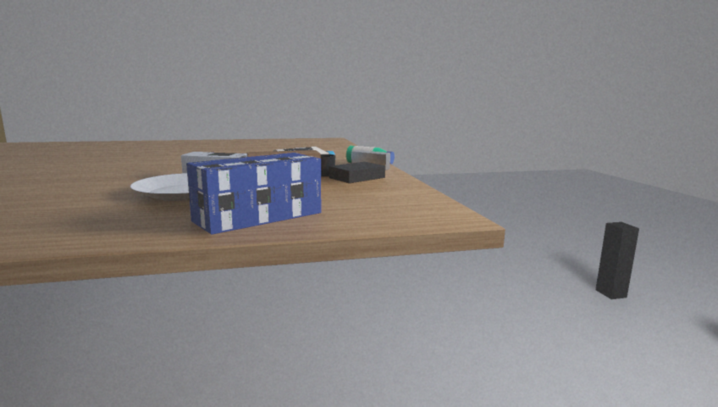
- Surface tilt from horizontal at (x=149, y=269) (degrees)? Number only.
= 89
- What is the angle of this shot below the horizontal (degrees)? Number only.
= 15
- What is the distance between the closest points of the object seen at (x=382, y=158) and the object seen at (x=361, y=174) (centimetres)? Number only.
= 5.2
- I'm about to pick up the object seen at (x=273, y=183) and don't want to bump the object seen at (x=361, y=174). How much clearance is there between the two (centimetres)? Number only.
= 17.9
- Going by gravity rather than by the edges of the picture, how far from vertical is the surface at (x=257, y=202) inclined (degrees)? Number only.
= 0
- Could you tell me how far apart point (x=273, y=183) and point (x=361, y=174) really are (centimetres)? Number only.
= 31.2
